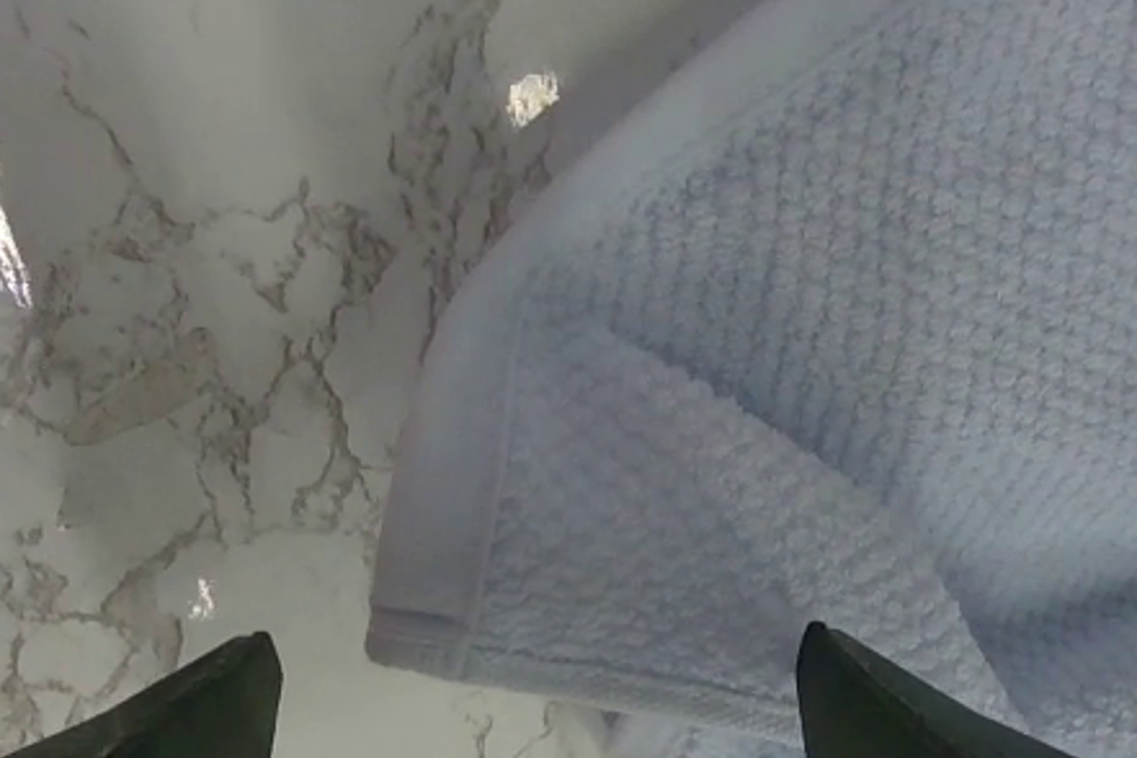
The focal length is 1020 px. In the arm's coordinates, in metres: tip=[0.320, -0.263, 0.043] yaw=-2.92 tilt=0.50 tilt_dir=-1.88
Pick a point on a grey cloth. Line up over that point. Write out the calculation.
Grey cloth: at (932, 333)
Where the gripper would land: (532, 658)
Offset right in the picture ≈ 0.072 m
Offset up in the picture ≈ 0.038 m
Picture right, in the arm's axes = (cos(yaw), sin(yaw)) = (cos(-2.92), sin(-2.92)) = (-0.976, -0.220)
Picture up, in the arm's axes = (-sin(yaw), cos(yaw)) = (0.220, -0.976)
Move = offset right × picture right + offset up × picture up = 0.072 × (-0.976, -0.220) + 0.038 × (0.220, -0.976) = (-0.062, -0.053) m
Target = tip + move = (0.320, -0.263) + (-0.062, -0.053) = (0.258, -0.316) m
Distance to move = √((-0.062)² + (-0.053)²) = 0.082 m
Lined up to begin with (within 0.02 m)? 0.082 ≥ 0.02, so no
